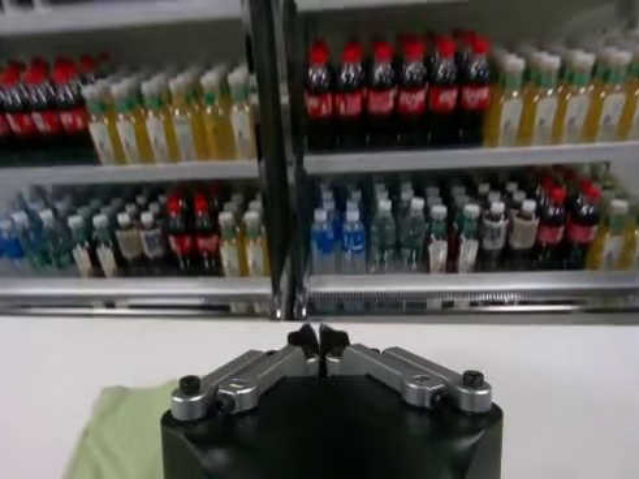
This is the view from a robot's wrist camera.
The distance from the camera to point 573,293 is 1083 mm.
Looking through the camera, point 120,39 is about 1239 mm away.
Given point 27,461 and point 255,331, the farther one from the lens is point 255,331.
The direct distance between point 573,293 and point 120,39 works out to 1415 mm.
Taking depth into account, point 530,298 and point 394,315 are 340 mm apart.
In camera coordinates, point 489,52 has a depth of 1024 mm.
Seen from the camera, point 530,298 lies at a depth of 1100 mm.
